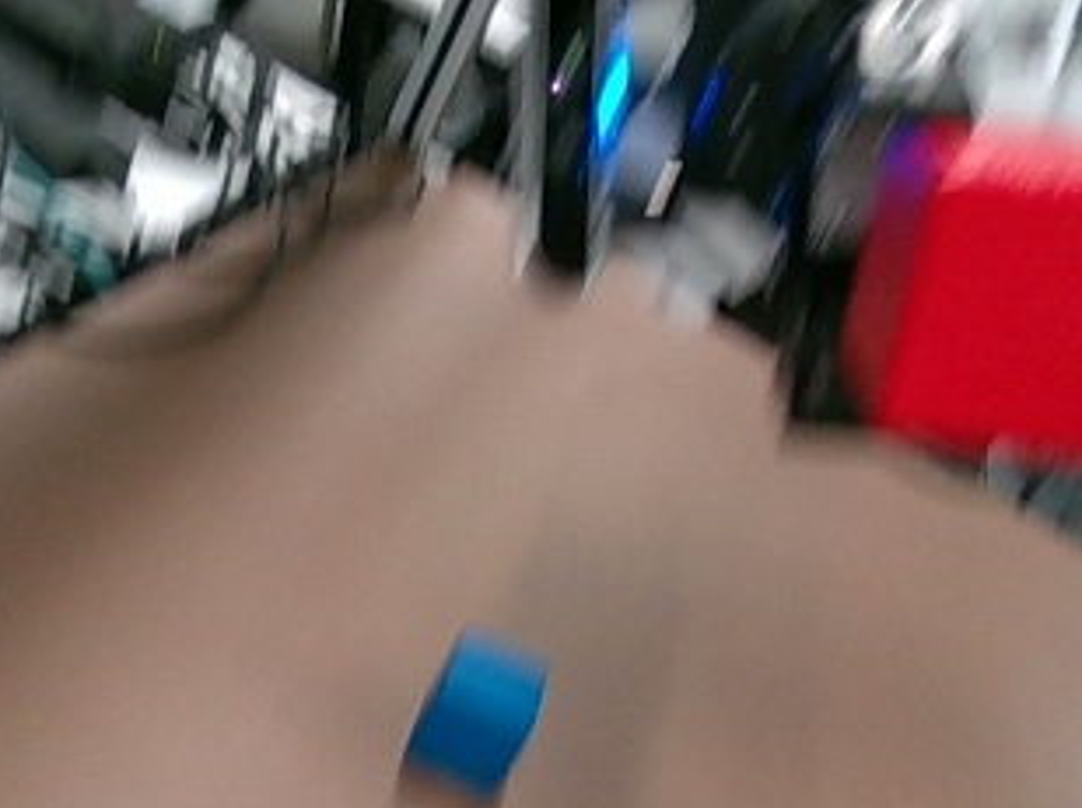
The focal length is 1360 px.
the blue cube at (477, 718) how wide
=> 0.050 m.
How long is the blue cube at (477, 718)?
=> 0.071 m.
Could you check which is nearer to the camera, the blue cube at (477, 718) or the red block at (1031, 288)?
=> The red block.
